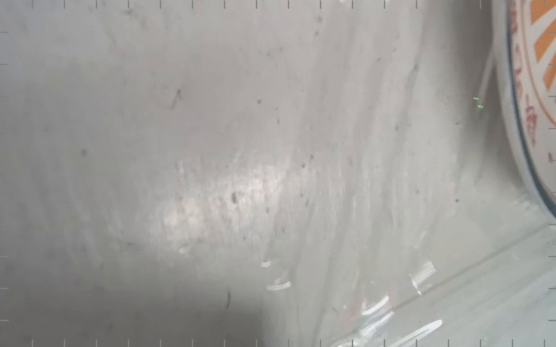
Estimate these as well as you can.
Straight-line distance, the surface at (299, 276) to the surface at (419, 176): 4 cm.
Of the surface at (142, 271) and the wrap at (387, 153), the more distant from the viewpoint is the wrap at (387, 153).
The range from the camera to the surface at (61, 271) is 7 cm.
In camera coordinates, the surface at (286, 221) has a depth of 9 cm.
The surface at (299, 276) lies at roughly 10 cm from the camera.
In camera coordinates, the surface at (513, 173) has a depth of 15 cm.
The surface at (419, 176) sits 12 cm from the camera.
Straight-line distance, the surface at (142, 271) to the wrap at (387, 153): 6 cm.
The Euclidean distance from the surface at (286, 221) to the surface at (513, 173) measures 10 cm.
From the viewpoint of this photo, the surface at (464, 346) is 16 cm away.
